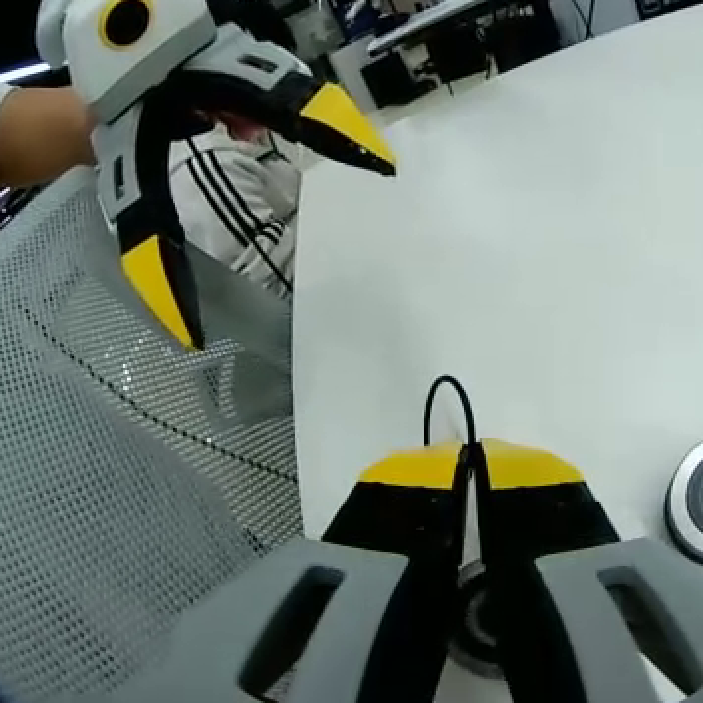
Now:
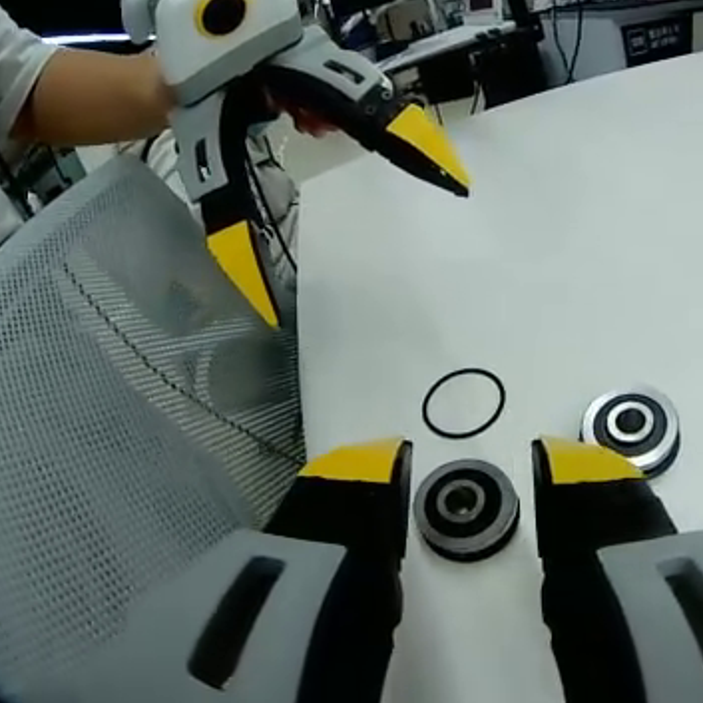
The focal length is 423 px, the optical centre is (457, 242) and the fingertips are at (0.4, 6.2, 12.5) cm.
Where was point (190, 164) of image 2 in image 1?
[108, 183]
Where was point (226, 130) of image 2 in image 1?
[142, 143]
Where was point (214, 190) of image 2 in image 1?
[127, 207]
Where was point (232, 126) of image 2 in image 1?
[147, 139]
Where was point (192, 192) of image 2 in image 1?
[109, 211]
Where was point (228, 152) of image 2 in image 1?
[143, 165]
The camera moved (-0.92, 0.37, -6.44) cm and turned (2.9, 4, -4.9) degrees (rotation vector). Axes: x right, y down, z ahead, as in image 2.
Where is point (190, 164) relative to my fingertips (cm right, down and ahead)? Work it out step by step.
Same point in image 1: (108, 183)
Lens distortion: too large to triangulate
Depth by eye: about 17.2 cm
Right of the camera: about -12.9 cm
Down from the camera: about -3.8 cm
Offset = (right, down, depth) - fingertips = (-12.9, -3.8, 17.2) - (0.4, 6.2, 12.5) = (-13.3, -10.0, 4.7) cm
Between the fingers? no
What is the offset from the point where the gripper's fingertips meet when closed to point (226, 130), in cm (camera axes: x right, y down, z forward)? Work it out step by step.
Same point in image 1: (142, 143)
Lens distortion: too large to triangulate
Depth by eye: about 18.5 cm
Right of the camera: about -11.7 cm
Down from the camera: about -5.7 cm
Offset = (right, down, depth) - fingertips = (-11.7, -5.7, 18.5) - (0.4, 6.2, 12.5) = (-12.1, -11.9, 6.0) cm
Between the fingers? no
